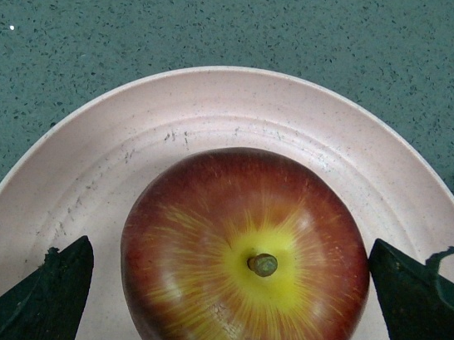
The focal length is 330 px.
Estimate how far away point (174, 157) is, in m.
0.17
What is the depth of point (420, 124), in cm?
20.4
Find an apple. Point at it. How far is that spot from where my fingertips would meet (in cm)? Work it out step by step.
Where the fingertips would meet: pixel (231, 251), depth ~ 10.2 cm
Apple: pixel (244, 260), depth ~ 8.7 cm
Forward = object depth - fingertip depth = 8.7 - 10.2 = -1.5 cm
Right of the fingertips ~ 0.2 cm
Down from the fingertips ~ 0.0 cm
Distance = sqrt(forward**2 + right**2 + down**2) = sqrt((-1.5)**2 + 0.2**2 + 0.0**2) = 1.5 cm
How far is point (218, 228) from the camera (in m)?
0.09
